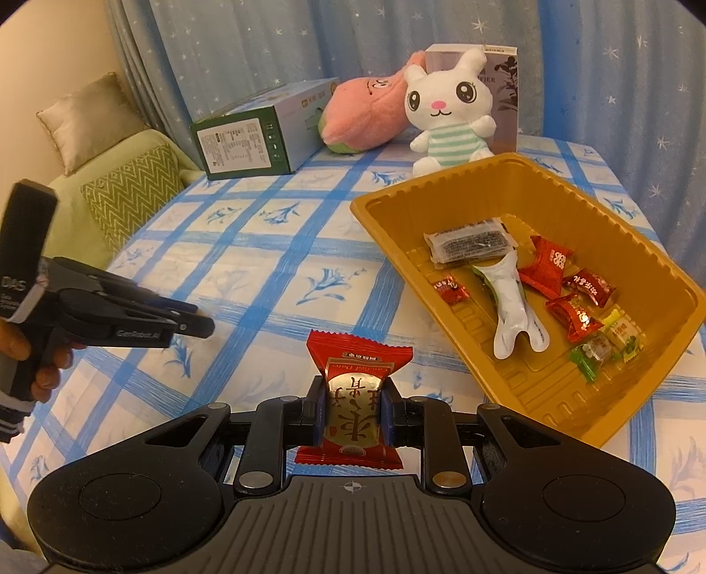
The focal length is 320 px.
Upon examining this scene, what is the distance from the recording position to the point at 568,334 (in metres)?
0.223

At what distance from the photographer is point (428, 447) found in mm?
69

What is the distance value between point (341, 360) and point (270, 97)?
1.884 feet

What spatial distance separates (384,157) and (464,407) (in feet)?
1.433

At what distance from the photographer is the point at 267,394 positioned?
0.827 ft

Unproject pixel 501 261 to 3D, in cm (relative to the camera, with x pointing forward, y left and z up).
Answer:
(28.3, -13.8, 4.1)

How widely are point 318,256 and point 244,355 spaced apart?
13.6cm

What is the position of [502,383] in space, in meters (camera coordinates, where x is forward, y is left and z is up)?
(0.156, -0.078, -0.041)

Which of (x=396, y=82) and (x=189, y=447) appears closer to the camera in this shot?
(x=189, y=447)

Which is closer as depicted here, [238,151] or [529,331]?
[529,331]

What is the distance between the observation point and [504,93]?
0.356m

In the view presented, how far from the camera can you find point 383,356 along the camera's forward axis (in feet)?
0.452

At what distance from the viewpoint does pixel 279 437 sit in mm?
72

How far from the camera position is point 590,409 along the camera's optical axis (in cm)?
17.8

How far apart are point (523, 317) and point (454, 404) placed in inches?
3.20

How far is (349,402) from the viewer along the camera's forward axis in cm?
12.3
